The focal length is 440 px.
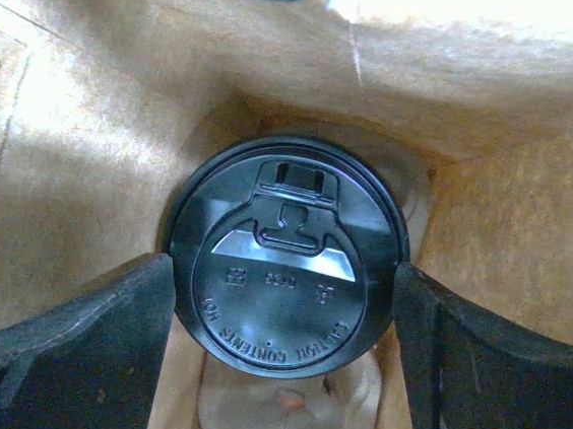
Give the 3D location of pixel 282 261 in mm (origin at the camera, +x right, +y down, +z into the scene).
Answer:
(-1, 16, 145)

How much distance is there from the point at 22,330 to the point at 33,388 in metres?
0.019

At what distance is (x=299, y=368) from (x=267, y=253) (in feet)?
0.136

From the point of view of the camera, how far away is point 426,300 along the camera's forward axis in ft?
0.344

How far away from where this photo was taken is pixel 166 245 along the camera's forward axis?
0.486 ft

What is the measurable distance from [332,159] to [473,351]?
8.4 centimetres

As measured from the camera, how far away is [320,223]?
144mm

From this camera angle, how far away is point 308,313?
0.483ft

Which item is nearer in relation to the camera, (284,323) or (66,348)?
(66,348)

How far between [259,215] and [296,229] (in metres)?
0.013

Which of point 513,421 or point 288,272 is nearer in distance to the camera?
point 513,421

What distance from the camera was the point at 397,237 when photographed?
0.147m

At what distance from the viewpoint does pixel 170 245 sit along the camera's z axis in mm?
148

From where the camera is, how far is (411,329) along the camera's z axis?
0.118 metres

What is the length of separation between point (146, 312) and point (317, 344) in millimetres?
59

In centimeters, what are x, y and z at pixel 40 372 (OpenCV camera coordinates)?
(-4.1, 2.7, 7.4)

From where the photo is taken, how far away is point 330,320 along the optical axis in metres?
0.147

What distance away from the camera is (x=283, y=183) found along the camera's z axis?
0.144 meters

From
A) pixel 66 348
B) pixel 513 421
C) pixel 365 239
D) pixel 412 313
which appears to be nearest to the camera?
pixel 513 421

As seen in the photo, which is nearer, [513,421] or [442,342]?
[513,421]

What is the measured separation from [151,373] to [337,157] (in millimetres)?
88

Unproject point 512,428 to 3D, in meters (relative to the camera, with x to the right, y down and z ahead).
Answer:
(0.033, 0.031, 0.062)

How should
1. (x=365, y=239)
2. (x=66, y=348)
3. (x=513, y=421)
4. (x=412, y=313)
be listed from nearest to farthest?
(x=513, y=421)
(x=66, y=348)
(x=412, y=313)
(x=365, y=239)
